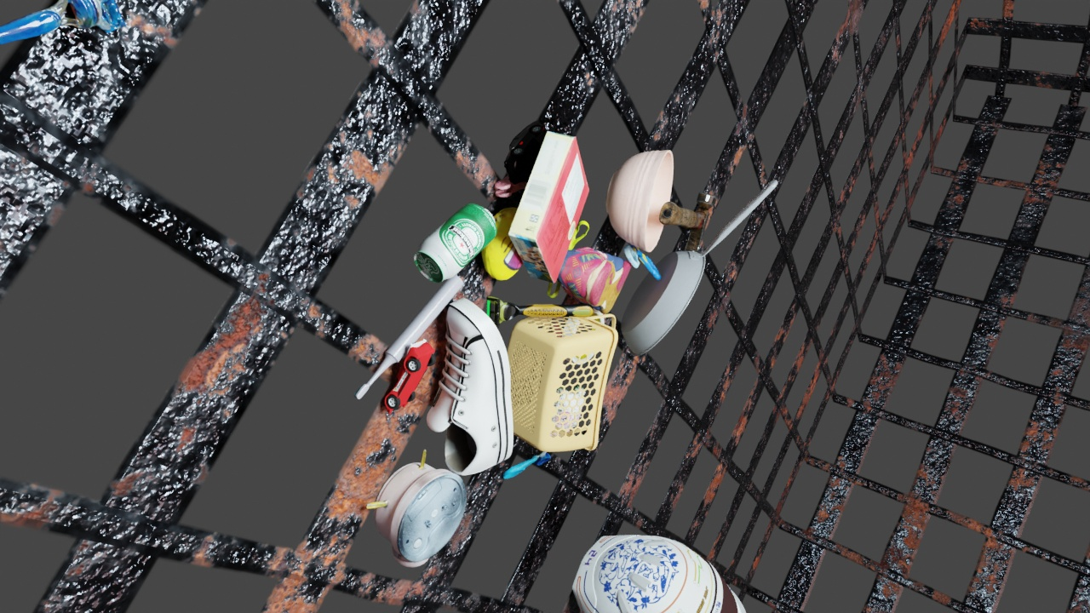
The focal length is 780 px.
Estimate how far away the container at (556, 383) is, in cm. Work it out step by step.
Endpoints: (562, 316), (562, 451)
Real span ≈ 19.3 cm
Span in pixels = 451 - 316 = 135 px
Distance = focal length * real span / span in pixels = 780 * 19.3 / 135 = 111.5 cm
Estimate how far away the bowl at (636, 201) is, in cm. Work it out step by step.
Endpoints: (670, 150), (644, 252)
Real span ≈ 15.7 cm
Span in pixels = sqrt((670 - 644)^2 + (252 - 150)^2) = 105 px
Distance = focal length * real span / span in pixels = 780 * 15.7 / 105 = 116.6 cm
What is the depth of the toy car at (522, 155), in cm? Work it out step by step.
Endpoints: (537, 120), (513, 183)
Real span ≈ 8.3 cm
Span in pixels = sqrt((537 - 513)^2 + (183 - 120)^2) = 67 px
Distance = focal length * real span / span in pixels = 780 * 8.3 / 67 = 96.6 cm
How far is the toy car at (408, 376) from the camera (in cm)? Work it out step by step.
Endpoints: (429, 342), (385, 411)
Real span ≈ 9.6 cm
Span in pixels = sqrt((429 - 385)^2 + (411 - 342)^2) = 82 px
Distance = focal length * real span / span in pixels = 780 * 9.6 / 82 = 91.3 cm
